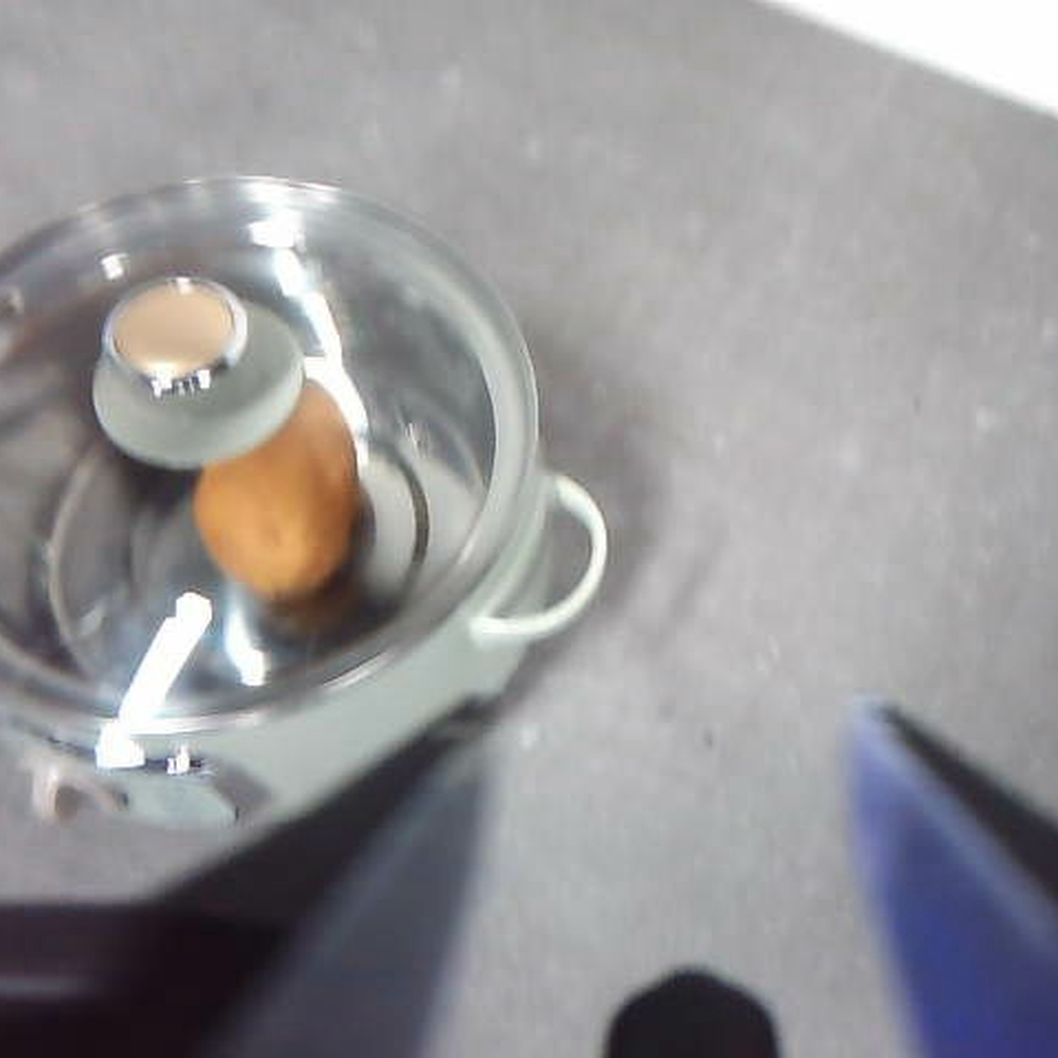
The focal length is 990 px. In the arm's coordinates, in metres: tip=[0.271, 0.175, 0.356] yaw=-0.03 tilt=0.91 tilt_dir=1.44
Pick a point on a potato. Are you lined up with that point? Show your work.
Potato: pixel (278, 514)
Going straight down, the gripper lands at: (563, 989)
Offset right in the picture ≈ -0.130 m
Offset up in the picture ≈ 0.162 m
Picture right, in the arm's axes = (cos(yaw), sin(yaw)) = (cos(-0.03), sin(-0.03)) = (1.000, -0.030)
Picture up, in the arm's axes = (-sin(yaw), cos(yaw)) = (0.030, 1.000)
Move = offset right · picture right + offset up · picture up = -0.130 · (1.000, -0.030) + 0.162 · (0.030, 1.000) = (-0.125, 0.166) m
Target = tip + move = (0.271, 0.175) + (-0.125, 0.166) = (0.146, 0.341) m
Length of the move = √((-0.125)² + 0.166²) = 0.208 m
Lined up (within 0.02 m)? 0.208 ≥ 0.02, so no
